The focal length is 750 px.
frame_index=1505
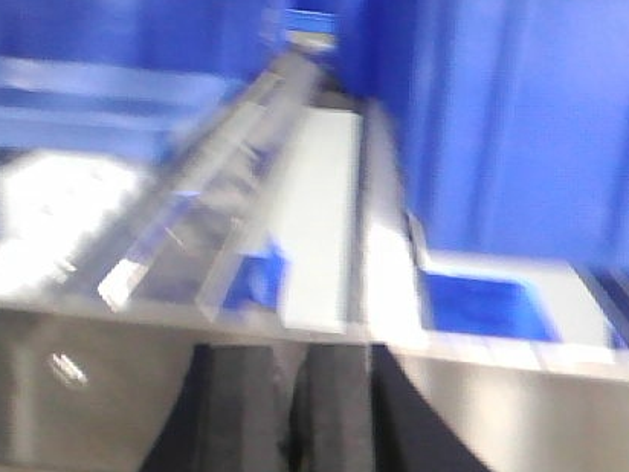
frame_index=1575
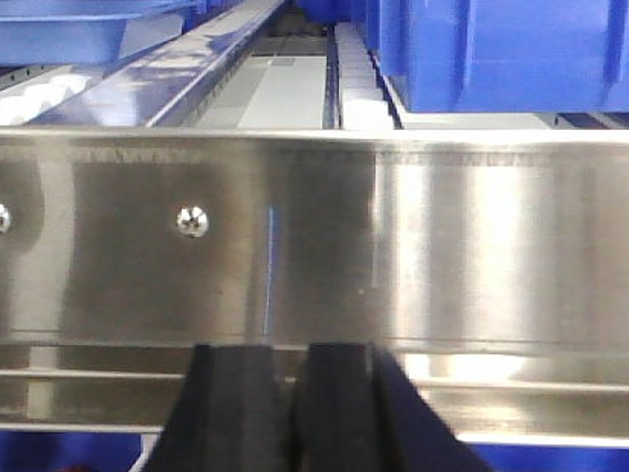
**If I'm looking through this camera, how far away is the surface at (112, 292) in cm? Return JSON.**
{"value_cm": 22.5}

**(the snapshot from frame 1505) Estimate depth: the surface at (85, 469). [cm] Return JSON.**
{"value_cm": 26.2}

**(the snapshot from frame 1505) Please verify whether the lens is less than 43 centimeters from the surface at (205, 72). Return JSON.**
{"value": false}

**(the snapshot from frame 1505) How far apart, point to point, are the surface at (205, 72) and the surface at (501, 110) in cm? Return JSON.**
{"value_cm": 41.5}

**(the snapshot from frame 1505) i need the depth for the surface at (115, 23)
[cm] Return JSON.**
{"value_cm": 70.6}

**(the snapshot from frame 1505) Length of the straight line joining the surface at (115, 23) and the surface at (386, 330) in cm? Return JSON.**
{"value_cm": 53.4}

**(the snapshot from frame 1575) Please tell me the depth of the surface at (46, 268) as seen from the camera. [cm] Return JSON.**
{"value_cm": 22.2}

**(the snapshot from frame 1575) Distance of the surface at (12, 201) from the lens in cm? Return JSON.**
{"value_cm": 21.5}

